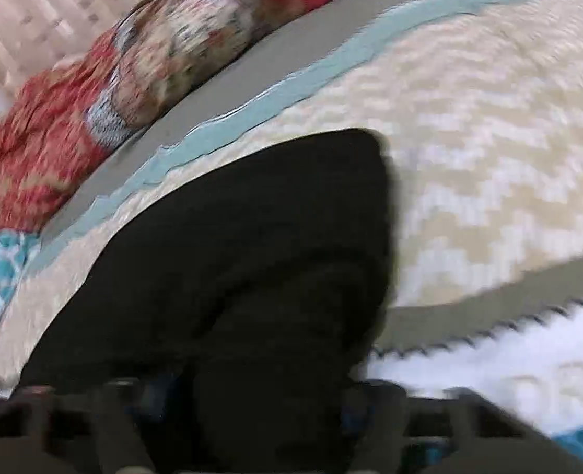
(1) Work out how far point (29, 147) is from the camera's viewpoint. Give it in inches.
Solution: 34.4 inches from the camera.
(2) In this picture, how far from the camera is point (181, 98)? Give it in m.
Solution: Point (181, 98) sits about 0.672 metres away.
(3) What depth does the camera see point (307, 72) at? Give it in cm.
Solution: It's about 41.7 centimetres away.
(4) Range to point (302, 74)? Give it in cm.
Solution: It's about 42.4 centimetres away.
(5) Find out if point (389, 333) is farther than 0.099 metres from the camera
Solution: Yes
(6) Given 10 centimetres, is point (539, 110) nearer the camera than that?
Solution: No
